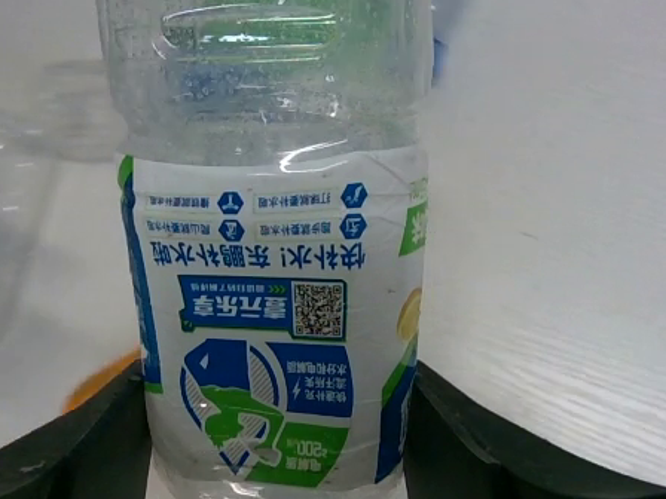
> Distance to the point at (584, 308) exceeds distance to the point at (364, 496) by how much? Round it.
20 cm
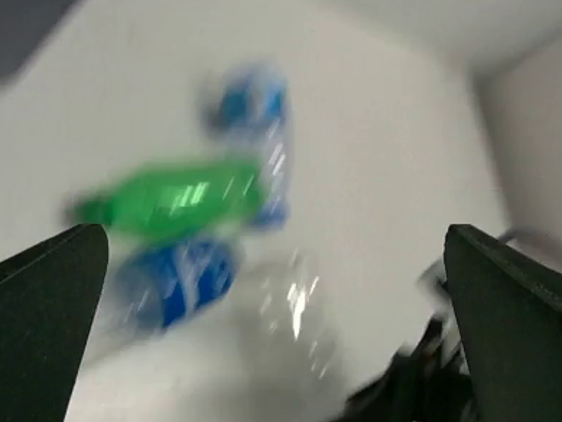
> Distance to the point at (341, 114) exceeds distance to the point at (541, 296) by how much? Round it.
63 cm
